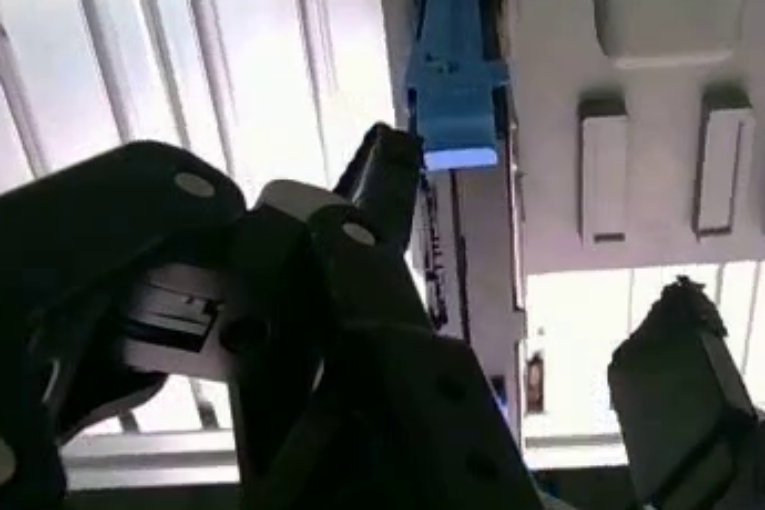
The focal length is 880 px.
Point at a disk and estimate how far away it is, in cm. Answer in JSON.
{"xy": [457, 105], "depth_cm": 18.5}
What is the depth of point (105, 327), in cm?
9.6
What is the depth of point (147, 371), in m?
0.10
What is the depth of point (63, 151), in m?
0.35
